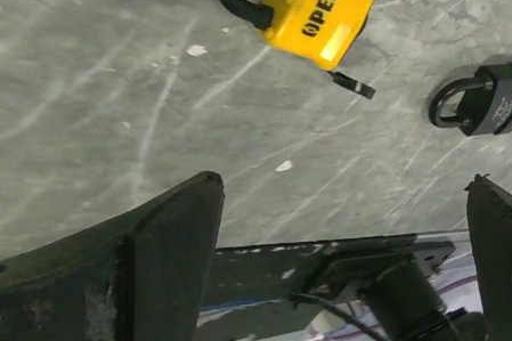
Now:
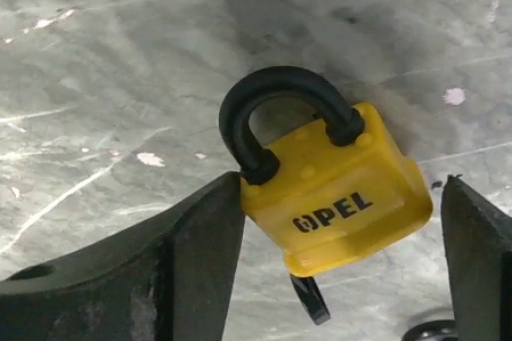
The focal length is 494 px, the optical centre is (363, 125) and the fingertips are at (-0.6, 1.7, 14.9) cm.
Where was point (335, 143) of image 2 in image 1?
out of view
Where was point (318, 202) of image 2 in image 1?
[307, 10]
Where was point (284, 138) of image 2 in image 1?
out of view
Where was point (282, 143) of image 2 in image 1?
out of view
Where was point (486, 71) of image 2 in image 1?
out of view
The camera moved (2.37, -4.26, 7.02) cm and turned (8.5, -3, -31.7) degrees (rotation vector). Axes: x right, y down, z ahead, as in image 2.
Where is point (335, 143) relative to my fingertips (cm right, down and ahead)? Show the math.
In image 1: out of view, so can't triangulate
Depth ≈ 12.9 cm
Right of the camera = (x - centre x) * depth / focal length = (335 - 363) * 12.9 / 494 = -0.7 cm
Down from the camera = (y - centre y) * depth / focal length = (143 - 125) * 12.9 / 494 = 0.5 cm
Offset = (right, down, depth) - fingertips = (-0.7, 0.5, 12.9) - (-0.6, 1.7, 14.9) = (-0.1, -1.2, -2.0) cm
If I closed now, would that point be between the fingertips? no
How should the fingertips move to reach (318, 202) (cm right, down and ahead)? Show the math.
In image 1: (307, 10)
Lens distortion: small
Corrected for the turn = (307, 10) rotated by (-8.5, 3, 31.7) degrees = (380, 77)
Disparity in y = 77 - 202 = -125 px
Pixels from centre = 77 - 125 = -48 px
Depth = (focal length * move down - pixels from centre * move ahead) / disparity = (494 * (-4.26) - (-48) * 7.02) / (-125) = (-2104.44 - (-336.96)) / (-125) = -1767.48 / (-125) = 14.1 cm
Right of the camera = (x - centre x) * depth / focal length = (318 - 363) * 14.1 / 494 = -1.3 cm
Down from the camera = (y - centre y) * depth / focal length = (202 - 125) * 14.1 / 494 = 2.2 cm
Offset = (right, down, depth) - fingertips = (-1.3, 2.2, 14.1) - (-0.6, 1.7, 14.9) = (-0.7, 0.5, -0.8) cm
If I closed now, would that point be between the fingertips? yes
